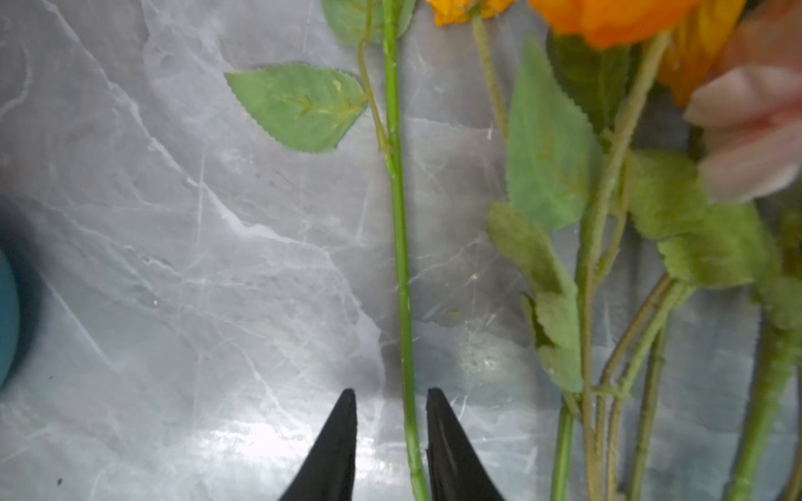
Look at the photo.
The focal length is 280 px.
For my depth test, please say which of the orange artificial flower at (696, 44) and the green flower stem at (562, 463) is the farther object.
green flower stem
